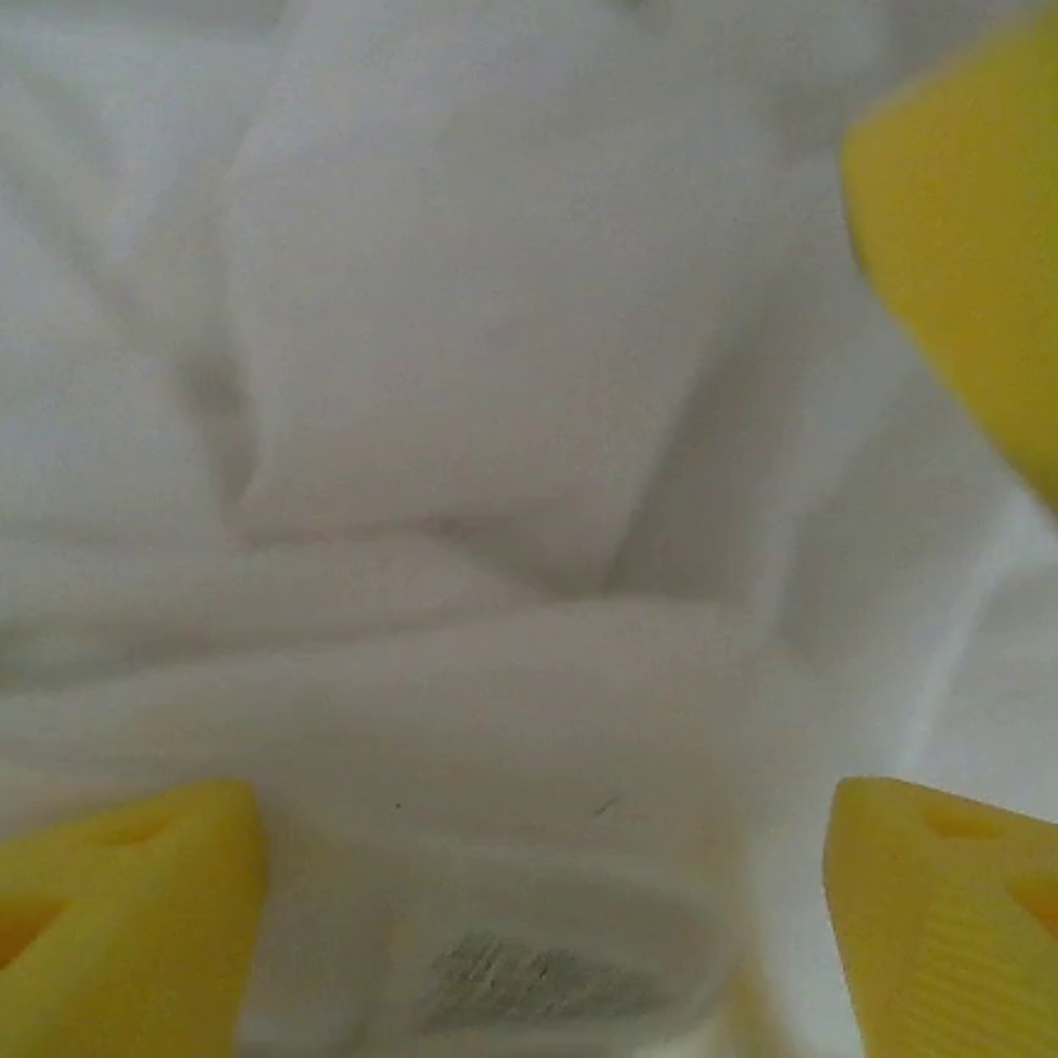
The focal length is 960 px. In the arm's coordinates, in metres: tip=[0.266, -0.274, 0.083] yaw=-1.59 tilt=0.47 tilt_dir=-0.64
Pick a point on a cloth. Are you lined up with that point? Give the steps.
Cloth: at (389, 411)
Going straight down, the gripper lands at: (437, 667)
Error right in the image: about -0.009 m
Error up in the image: about 0.041 m
Image right, in the arm's axes = (cos(yaw), sin(yaw)) = (cos(-1.59), sin(-1.59)) = (-0.019, -1.000)
Image up, in the arm's axes = (-sin(yaw), cos(yaw)) = (1.000, -0.019)
Move = error right * image right + error up * image up = -0.009 * (-0.019, -1.000) + 0.041 * (1.000, -0.019) = (0.041, 0.008) m
Target = tip + move = (0.266, -0.274) + (0.041, 0.008) = (0.307, -0.266) m
Length of the move = sqrt(0.041^2 + 0.008^2) = 0.042 m
Lined up (within 0.02 m)? 0.042 >= 0.02, so no
